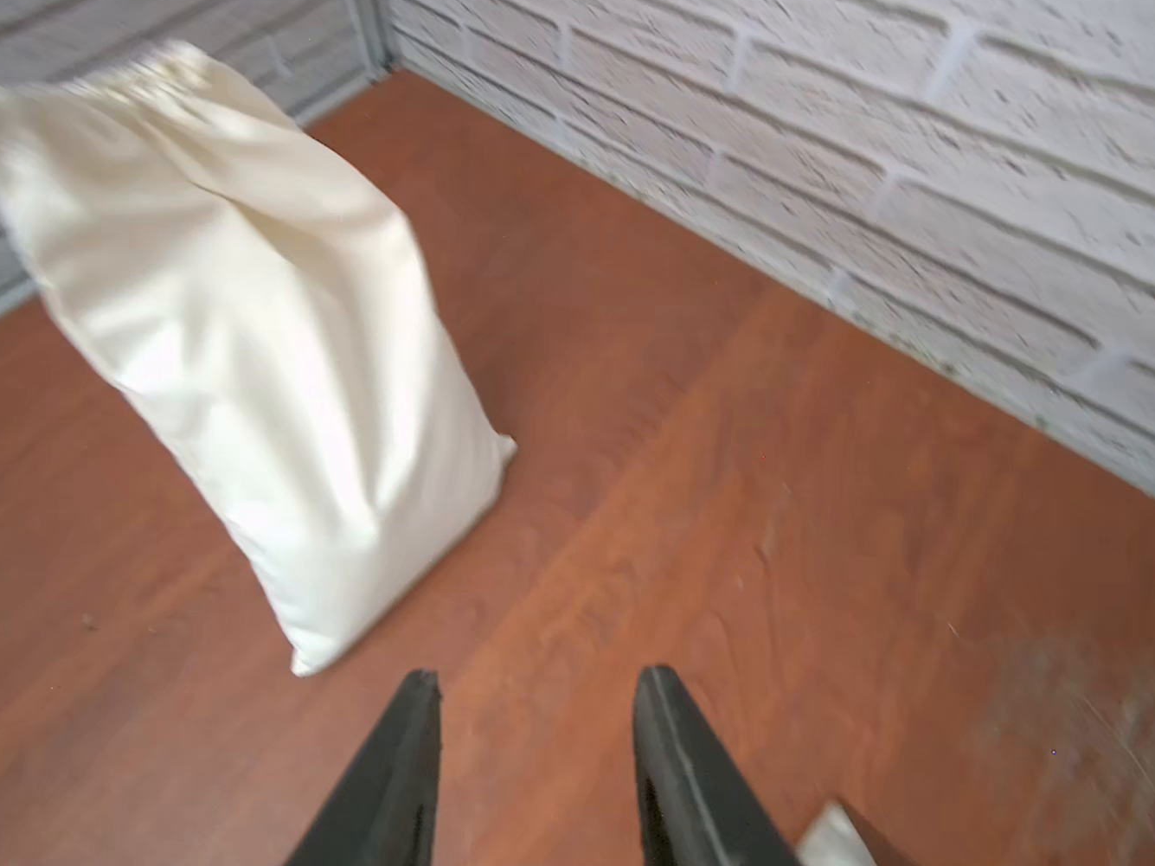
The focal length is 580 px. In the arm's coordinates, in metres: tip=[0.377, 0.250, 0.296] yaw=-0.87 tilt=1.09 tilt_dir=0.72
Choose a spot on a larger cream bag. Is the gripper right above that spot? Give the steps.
Larger cream bag: at (222, 264)
Spot straight below the gripper: (560, 790)
Offset right in the picture ≈ -0.147 m
Offset up in the picture ≈ 0.173 m
Picture right, in the arm's axes = (cos(yaw), sin(yaw)) = (cos(-0.87), sin(-0.87)) = (0.645, -0.764)
Picture up, in the arm's axes = (-sin(yaw), cos(yaw)) = (0.764, 0.645)
Move = offset right * picture right + offset up * picture up = -0.147 * (0.645, -0.764) + 0.173 * (0.764, 0.645) = (0.037, 0.224) m
Target = tip + move = (0.377, 0.250) + (0.037, 0.224) = (0.414, 0.474) m
Length of the move = sqrt(0.037^2 + 0.224^2) = 0.227 m
Lined up (within 0.02 m)? 0.227 >= 0.02, so no
